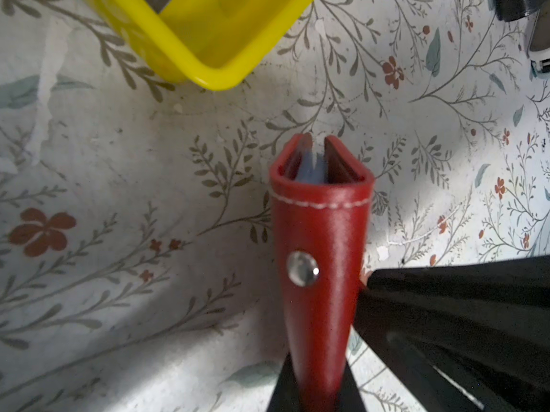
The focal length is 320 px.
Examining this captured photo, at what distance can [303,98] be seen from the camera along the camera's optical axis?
0.150m

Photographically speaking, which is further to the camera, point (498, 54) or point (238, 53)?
point (498, 54)

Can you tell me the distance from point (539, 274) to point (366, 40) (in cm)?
14.0

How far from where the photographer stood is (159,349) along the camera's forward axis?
0.122 meters

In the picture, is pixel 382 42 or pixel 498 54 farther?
pixel 498 54

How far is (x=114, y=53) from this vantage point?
4.34 inches

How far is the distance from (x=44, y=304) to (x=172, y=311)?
0.121ft

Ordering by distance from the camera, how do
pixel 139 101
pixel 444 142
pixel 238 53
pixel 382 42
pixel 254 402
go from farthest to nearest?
pixel 444 142
pixel 382 42
pixel 254 402
pixel 139 101
pixel 238 53

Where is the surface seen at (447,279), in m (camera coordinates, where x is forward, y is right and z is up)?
(0.087, 0.049, -0.019)

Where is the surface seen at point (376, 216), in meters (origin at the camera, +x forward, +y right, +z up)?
(0.179, 0.059, -0.006)

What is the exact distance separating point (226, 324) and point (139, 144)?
0.072 m

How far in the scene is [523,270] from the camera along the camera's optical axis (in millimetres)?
81

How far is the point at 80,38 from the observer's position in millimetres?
105

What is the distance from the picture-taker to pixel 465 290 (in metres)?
0.084

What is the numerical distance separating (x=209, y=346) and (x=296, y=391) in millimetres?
61

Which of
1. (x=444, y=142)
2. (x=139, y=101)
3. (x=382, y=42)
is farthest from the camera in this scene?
(x=444, y=142)

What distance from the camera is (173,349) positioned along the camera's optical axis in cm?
12.4

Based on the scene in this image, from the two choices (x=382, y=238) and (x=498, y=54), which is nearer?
(x=382, y=238)

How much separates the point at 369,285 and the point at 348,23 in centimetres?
13.1

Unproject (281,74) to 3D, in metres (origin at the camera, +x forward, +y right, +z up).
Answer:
(0.143, 0.004, 0.056)

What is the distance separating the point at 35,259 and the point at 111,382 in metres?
0.044

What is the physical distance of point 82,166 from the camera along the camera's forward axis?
108mm

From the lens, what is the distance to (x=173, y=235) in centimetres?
12.3
